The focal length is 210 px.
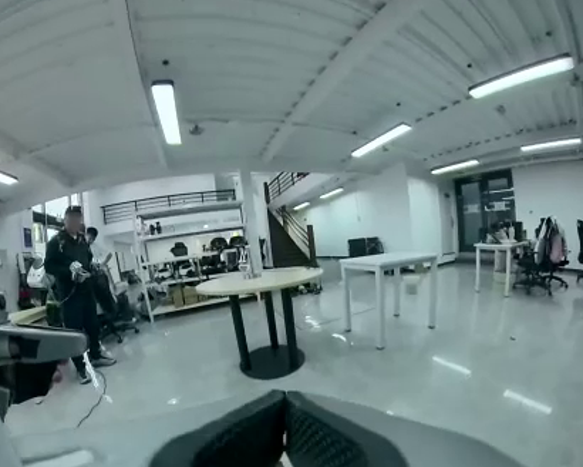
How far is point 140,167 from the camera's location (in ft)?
11.872

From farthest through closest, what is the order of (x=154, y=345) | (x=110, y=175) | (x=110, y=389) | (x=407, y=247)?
(x=407, y=247)
(x=110, y=175)
(x=154, y=345)
(x=110, y=389)

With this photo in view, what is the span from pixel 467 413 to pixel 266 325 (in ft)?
7.437

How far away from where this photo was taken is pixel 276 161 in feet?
15.317

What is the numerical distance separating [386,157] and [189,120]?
4150 mm

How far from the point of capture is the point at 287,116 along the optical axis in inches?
126.70

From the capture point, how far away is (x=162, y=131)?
2.719 meters

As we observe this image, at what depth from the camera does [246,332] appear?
234.6 cm

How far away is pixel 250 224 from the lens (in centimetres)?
429.8

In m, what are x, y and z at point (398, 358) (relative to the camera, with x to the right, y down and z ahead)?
(0.888, 0.962, 1.438)

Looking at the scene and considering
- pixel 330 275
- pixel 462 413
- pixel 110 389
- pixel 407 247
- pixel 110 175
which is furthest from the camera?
pixel 330 275

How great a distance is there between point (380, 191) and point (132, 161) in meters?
5.452

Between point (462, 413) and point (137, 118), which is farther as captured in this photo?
point (137, 118)

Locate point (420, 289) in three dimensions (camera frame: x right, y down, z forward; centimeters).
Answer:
(228.0, 89.7, 338.7)

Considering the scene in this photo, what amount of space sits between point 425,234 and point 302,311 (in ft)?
13.500

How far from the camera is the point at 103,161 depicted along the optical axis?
3.000 m

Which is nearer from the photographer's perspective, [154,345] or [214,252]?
[154,345]

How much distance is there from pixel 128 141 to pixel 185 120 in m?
0.959

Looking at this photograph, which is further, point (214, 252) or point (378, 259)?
point (214, 252)

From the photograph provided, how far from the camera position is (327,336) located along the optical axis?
2.028 m

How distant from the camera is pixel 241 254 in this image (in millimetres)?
3901

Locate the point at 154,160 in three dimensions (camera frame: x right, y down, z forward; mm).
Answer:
(-2444, -1432, 3577)

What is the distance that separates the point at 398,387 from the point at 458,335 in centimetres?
106.8
